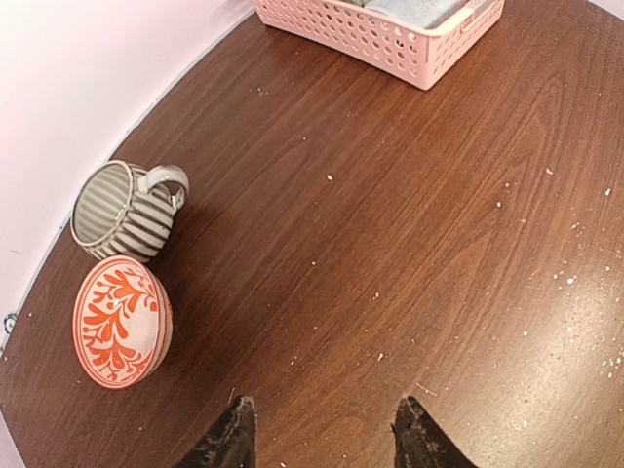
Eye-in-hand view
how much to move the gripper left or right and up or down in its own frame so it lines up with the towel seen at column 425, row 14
Right 108 millimeters / up 195 millimeters

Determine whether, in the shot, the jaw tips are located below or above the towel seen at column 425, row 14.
Below

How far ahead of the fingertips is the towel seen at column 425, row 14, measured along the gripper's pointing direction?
291 millimeters

